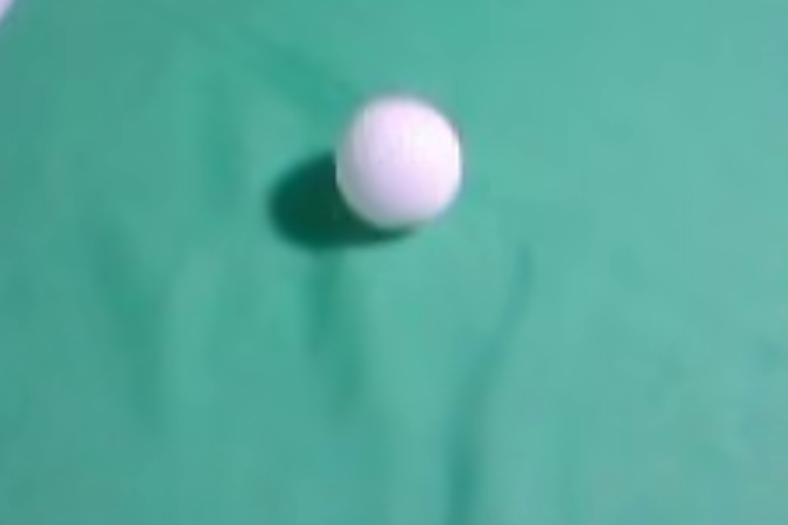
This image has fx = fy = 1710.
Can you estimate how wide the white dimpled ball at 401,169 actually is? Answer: around 3.9 cm
